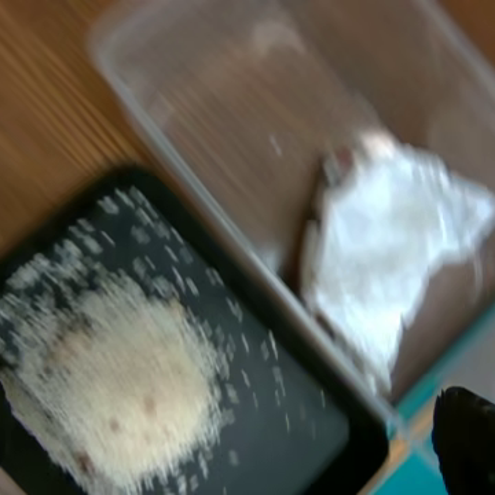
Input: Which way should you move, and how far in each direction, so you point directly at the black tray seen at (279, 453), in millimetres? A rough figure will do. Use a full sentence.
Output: Move 38 mm to the right and 199 mm down to align with the black tray seen at (279, 453).
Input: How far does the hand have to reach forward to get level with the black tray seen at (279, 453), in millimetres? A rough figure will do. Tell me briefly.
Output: Around 150 mm to go.
